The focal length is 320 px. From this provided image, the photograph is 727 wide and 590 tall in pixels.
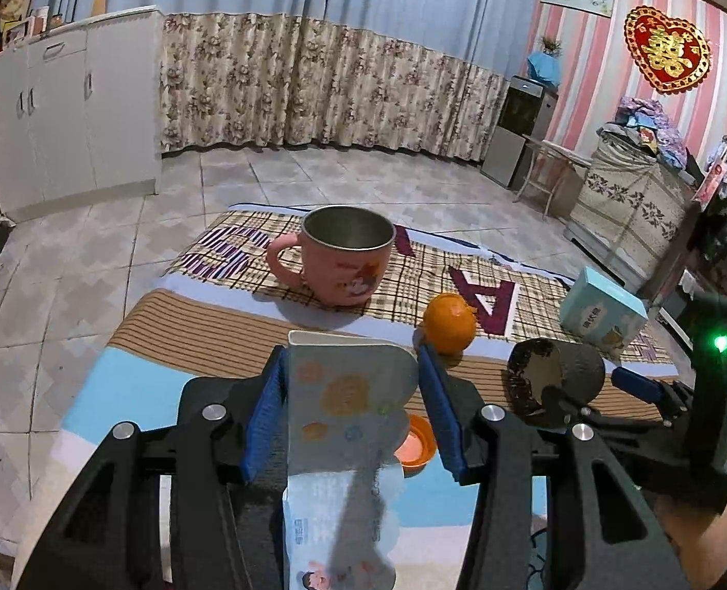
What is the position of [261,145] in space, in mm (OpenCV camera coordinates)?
(-691, -1017, 1922)

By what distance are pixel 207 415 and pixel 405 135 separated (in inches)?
106.50

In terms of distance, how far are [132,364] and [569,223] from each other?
8.248 feet

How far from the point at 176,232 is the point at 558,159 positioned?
2687 millimetres

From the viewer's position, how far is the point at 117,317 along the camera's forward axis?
73.3 centimetres

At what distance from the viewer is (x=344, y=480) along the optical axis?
0.107 meters

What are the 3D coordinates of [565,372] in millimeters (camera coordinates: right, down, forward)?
(148, 59, 194)

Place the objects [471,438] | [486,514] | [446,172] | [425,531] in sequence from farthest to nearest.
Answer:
[446,172]
[425,531]
[471,438]
[486,514]

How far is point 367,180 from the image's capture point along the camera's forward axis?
1.853m

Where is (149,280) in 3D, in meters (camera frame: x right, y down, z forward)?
(-0.699, -0.037, 0.870)

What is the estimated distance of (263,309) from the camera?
25.9 cm

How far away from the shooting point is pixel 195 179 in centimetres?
145.2

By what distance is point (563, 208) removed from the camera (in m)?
2.218

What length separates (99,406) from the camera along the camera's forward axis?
0.148m

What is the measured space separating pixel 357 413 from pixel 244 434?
1.78 inches

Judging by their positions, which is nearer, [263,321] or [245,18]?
[263,321]

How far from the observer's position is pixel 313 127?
201.2 cm

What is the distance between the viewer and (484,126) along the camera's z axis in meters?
2.511

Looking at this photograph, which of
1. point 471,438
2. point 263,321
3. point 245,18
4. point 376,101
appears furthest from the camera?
point 376,101

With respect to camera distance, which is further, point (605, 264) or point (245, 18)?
point (605, 264)

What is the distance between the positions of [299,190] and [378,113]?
1125 mm

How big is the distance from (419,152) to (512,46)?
1448mm

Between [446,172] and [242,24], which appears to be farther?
[446,172]
